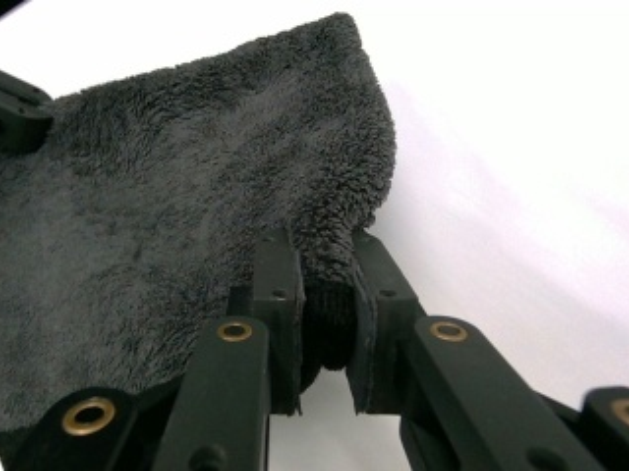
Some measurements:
[request] Less than 5 inches from the camera: is that where the point at (455,375) is? (Y/N)
[reply] Y
[request] Estimate the camera's range to the point at (576,101). Report lengths in inches.
[reply] 7.6 inches
[request] Could you estimate how far the point at (107,59) is from the camera? Report lengths in inches.
[reply] 10.9 inches
[request] what is distance of the point at (22,104) to the camera
Report lengths in inches.
[reply] 7.4 inches
[request] At what distance from the camera does the point at (606,110) appear? Report lengths in inches.
[reply] 7.4 inches
